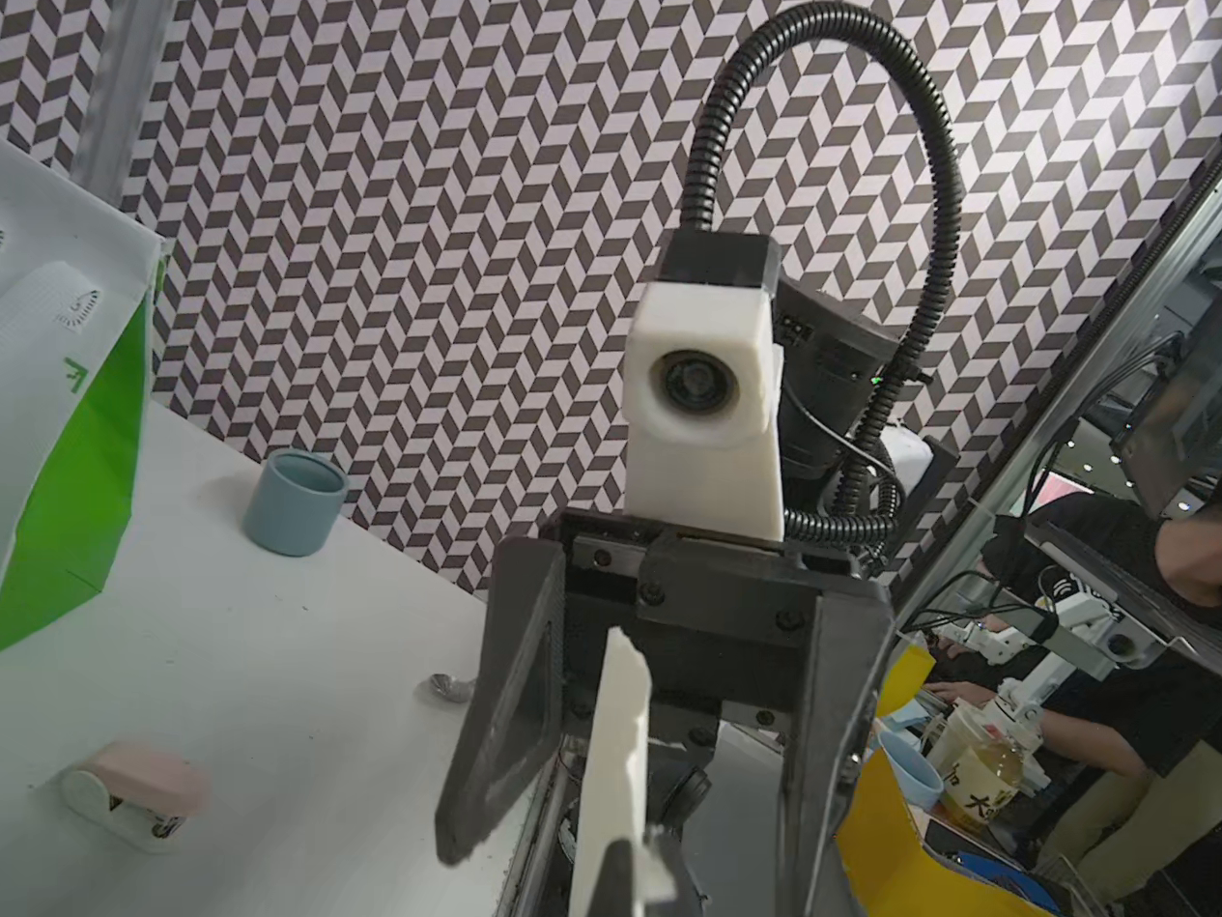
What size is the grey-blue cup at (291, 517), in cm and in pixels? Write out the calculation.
True size: about 9.5 cm
Edge pixels: (279, 552), (314, 453)
Apparent size = sqrt((314 - 279)^2 + (552 - 453)^2) = 105 px
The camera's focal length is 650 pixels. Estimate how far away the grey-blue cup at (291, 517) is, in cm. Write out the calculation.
Distance = focal length * true size / apparent size = 650 * 9.5 / 105 = 58.8 cm
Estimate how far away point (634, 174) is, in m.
0.671
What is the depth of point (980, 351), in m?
0.685
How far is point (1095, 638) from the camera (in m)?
0.665
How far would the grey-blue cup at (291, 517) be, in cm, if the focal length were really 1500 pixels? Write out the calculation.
Distance = focal length * true size / apparent size = 1500 * 9.5 / 105 = 135.7 cm
